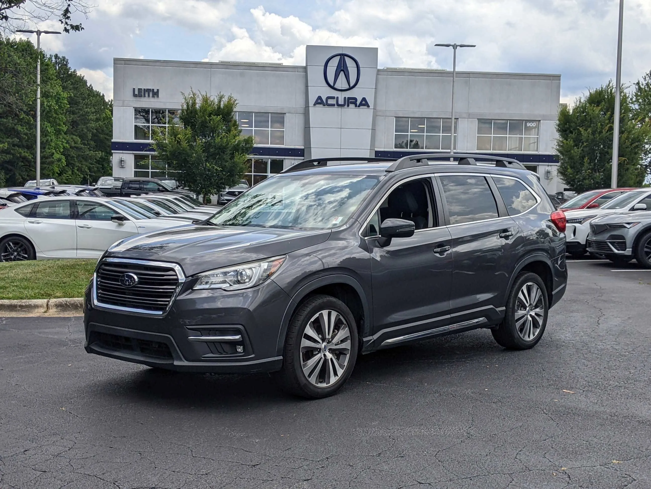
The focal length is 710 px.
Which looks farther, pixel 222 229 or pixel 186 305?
pixel 222 229

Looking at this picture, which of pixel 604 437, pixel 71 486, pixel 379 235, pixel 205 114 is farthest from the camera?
pixel 205 114

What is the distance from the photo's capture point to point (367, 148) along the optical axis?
170ft

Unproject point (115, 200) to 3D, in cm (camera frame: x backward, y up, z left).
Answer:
(-1514, 94, 445)

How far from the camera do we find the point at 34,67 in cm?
3130

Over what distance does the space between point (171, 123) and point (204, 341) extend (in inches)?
1092

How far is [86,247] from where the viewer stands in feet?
45.0

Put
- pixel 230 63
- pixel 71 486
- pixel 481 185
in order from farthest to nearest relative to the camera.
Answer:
pixel 230 63 → pixel 481 185 → pixel 71 486

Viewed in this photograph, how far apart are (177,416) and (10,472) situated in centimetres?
126

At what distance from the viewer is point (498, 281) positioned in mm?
6789

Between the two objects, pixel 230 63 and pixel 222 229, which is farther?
pixel 230 63

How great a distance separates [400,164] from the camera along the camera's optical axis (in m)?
6.32

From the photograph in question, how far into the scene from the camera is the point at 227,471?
4070 mm

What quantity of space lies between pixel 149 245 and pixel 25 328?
3.73 meters

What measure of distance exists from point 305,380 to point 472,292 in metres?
2.05

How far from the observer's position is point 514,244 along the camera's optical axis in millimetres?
6953

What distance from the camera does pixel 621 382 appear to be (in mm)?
6047

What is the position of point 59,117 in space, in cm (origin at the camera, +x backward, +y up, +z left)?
(-7806, 1384, 2909)

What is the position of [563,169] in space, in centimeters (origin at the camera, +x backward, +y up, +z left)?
(-3731, 391, -1247)

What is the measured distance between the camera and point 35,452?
434cm

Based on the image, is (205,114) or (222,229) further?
(205,114)

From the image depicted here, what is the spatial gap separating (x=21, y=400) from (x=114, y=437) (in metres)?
1.23

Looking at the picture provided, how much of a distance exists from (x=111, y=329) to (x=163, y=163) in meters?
27.8
